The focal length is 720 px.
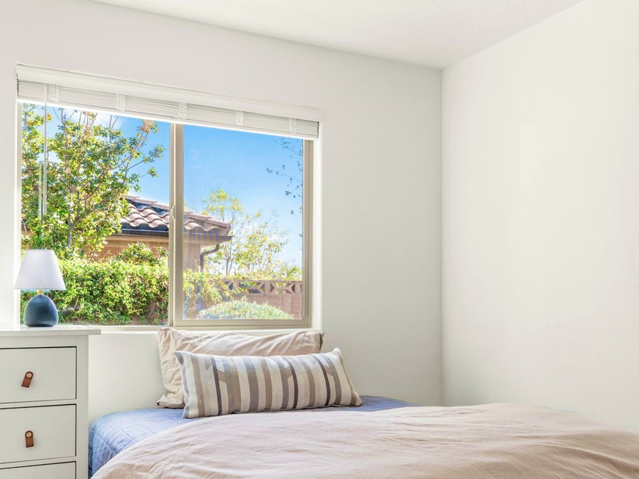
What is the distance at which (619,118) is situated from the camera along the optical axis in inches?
122

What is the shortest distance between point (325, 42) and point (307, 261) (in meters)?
1.17

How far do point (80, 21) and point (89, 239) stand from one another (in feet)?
3.28

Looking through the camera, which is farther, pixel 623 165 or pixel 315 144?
pixel 315 144

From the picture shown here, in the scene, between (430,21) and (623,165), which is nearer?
(623,165)

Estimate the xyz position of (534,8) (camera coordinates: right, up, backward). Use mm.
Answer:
(1009, 1067, -3437)

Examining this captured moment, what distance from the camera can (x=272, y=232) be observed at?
3.94m

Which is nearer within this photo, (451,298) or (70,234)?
(70,234)

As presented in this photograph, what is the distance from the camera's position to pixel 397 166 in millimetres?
4160

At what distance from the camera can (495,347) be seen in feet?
12.2

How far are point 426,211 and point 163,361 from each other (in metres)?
1.78

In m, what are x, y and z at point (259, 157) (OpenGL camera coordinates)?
(-0.32, 0.43, -3.95)

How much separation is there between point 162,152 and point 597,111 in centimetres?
209

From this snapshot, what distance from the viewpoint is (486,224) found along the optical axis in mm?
3876

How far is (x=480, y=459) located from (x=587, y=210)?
1.80 metres

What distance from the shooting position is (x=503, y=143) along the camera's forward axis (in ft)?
12.4

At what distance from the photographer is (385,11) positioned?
349 cm

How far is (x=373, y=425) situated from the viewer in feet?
7.07

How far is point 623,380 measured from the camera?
2.97 metres

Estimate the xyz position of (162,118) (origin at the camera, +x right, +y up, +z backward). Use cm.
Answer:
(-76, 58, -359)

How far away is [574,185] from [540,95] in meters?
0.53
